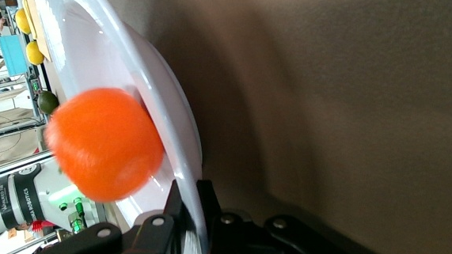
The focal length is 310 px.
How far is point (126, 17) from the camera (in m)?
0.23
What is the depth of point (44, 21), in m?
0.23
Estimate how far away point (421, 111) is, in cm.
7.0
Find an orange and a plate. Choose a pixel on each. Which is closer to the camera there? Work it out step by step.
Orange: at (104, 144), depth: about 16.2 cm
Plate: at (96, 51), depth: about 23.6 cm
Comparison: 16.2 < 23.6
Answer: orange
